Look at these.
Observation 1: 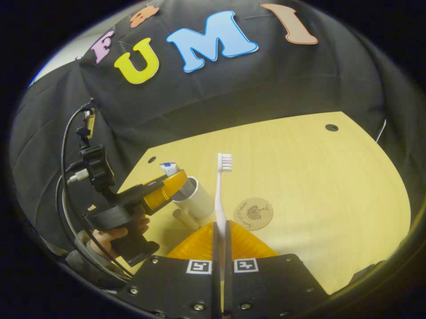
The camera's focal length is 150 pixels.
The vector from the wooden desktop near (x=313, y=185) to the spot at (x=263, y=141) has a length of 0.27 metres.
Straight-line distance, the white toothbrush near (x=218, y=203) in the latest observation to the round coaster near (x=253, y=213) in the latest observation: 0.18 metres.
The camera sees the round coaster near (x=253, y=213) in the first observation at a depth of 0.29 metres.
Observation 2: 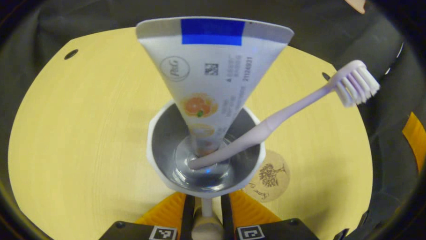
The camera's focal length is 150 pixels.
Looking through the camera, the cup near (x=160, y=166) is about 0.10 metres away.
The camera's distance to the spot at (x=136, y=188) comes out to 0.19 metres.
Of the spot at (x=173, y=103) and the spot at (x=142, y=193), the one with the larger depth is the spot at (x=142, y=193).
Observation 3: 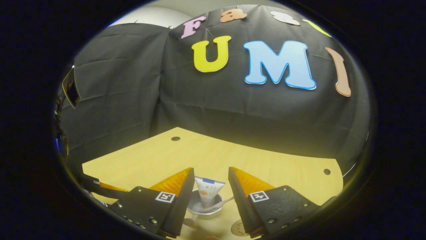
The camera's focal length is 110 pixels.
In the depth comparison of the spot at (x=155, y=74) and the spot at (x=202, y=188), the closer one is the spot at (x=202, y=188).
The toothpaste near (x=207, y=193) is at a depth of 0.13 metres.
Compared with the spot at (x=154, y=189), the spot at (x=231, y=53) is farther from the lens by 0.42 metres.
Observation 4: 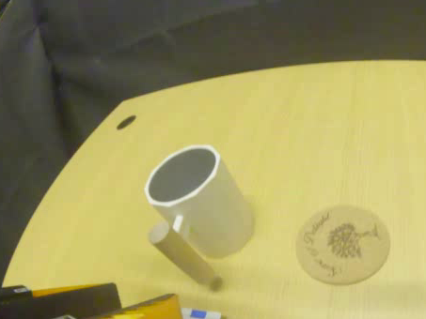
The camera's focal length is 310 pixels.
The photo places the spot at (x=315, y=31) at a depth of 0.57 metres.
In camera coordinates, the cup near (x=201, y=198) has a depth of 0.26 metres.
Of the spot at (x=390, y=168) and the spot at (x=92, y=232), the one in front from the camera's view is the spot at (x=390, y=168).
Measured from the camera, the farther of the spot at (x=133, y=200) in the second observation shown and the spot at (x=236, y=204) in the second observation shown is the spot at (x=133, y=200) in the second observation shown.
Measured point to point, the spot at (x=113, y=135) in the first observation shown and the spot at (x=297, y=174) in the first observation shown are 1.16 metres apart.
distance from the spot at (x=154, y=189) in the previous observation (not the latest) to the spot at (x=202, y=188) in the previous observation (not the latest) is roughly 0.08 metres
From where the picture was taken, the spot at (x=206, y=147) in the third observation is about 0.52 metres away.
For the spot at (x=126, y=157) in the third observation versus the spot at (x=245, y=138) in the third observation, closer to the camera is the spot at (x=126, y=157) in the third observation.
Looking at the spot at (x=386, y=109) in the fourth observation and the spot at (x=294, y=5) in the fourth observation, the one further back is the spot at (x=294, y=5) in the fourth observation.
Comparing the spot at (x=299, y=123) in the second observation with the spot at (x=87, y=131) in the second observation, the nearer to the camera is the spot at (x=87, y=131) in the second observation.
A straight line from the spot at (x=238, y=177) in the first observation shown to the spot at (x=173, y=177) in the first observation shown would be 0.22 metres long.
